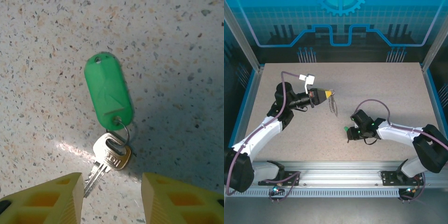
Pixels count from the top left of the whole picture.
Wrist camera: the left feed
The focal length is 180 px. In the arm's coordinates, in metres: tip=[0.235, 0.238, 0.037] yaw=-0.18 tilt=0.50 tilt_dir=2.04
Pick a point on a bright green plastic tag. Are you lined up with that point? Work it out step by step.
Bright green plastic tag: at (107, 91)
Where the gripper would land: (124, 165)
Gap right in the picture ≈ -0.010 m
Gap up in the picture ≈ 0.047 m
Picture right, in the arm's axes = (cos(yaw), sin(yaw)) = (cos(-0.18), sin(-0.18)) = (0.984, -0.179)
Picture up, in the arm's axes = (-sin(yaw), cos(yaw)) = (0.179, 0.984)
Move = gap right × picture right + gap up × picture up = -0.010 × (0.984, -0.179) + 0.047 × (0.179, 0.984) = (-0.001, 0.048) m
New position = tip + move = (0.235, 0.238) + (-0.001, 0.048) = (0.234, 0.286) m
Distance to move = √((-0.001)² + 0.048²) = 0.048 m
Lined up (within 0.02 m)? 0.048 ≥ 0.02, so no
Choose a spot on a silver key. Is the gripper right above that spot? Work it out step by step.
Silver key: at (111, 154)
Where the gripper would land: (124, 165)
Gap right in the picture ≈ -0.009 m
Gap up in the picture ≈ 0.006 m
Picture right, in the arm's axes = (cos(yaw), sin(yaw)) = (cos(-0.18), sin(-0.18)) = (0.984, -0.179)
Picture up, in the arm's axes = (-sin(yaw), cos(yaw)) = (0.179, 0.984)
Move = gap right × picture right + gap up × picture up = -0.009 × (0.984, -0.179) + 0.006 × (0.179, 0.984) = (-0.008, 0.008) m
New position = tip + move = (0.235, 0.238) + (-0.008, 0.008) = (0.227, 0.246) m
Distance to move = √((-0.008)² + 0.008²) = 0.011 m
Lined up (within 0.02 m)? 0.011 < 0.02, so yes
